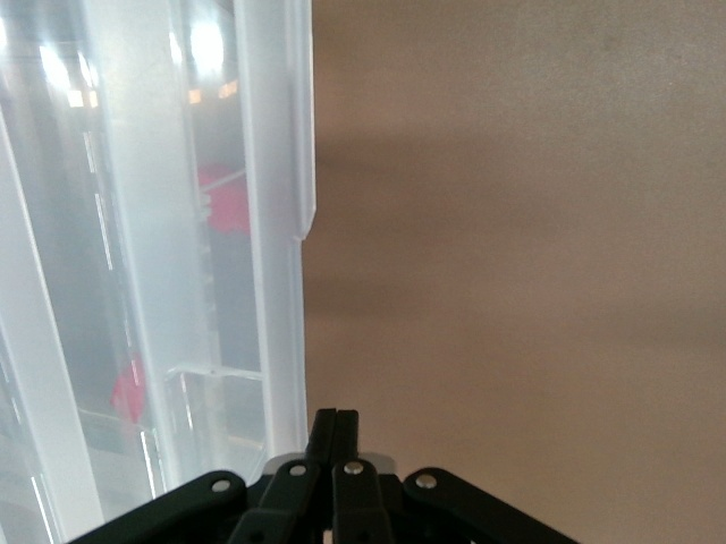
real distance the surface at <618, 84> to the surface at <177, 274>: 27 cm
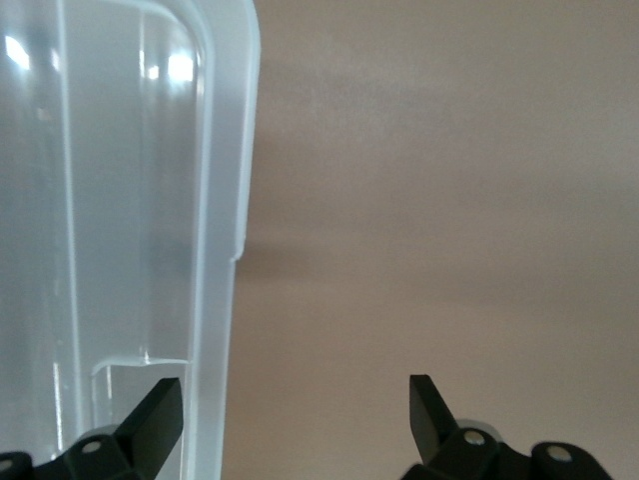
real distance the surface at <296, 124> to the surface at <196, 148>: 8 cm
